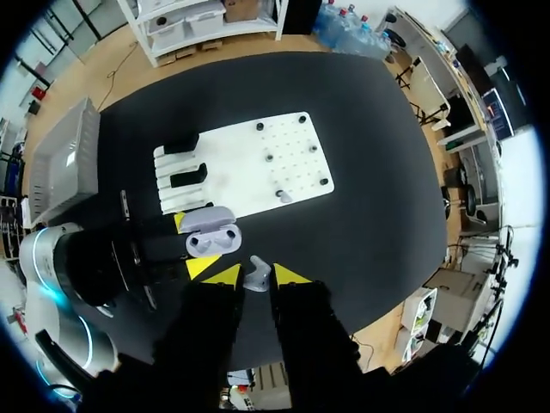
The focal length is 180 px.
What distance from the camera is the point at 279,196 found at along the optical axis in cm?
28.4

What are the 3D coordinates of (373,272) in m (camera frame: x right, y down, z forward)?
(0.222, 0.146, 0.301)

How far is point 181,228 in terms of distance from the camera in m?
0.14

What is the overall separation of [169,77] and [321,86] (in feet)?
1.12

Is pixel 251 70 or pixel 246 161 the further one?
pixel 251 70

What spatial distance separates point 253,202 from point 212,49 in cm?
164.1

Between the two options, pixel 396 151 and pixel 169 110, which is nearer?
pixel 169 110

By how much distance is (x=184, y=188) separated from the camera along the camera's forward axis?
279mm

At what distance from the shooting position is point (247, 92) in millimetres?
309

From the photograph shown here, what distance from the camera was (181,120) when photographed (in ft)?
0.97

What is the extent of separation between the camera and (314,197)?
0.30 meters

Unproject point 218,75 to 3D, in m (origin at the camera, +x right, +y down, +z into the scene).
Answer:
(-0.096, -0.265, 0.310)

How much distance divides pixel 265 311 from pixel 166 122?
15.61 inches

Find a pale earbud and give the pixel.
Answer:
(256, 275)

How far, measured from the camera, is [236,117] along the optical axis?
30.3 centimetres

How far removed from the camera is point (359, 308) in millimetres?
293

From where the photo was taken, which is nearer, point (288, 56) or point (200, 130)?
point (200, 130)

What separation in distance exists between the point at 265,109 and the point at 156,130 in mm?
215
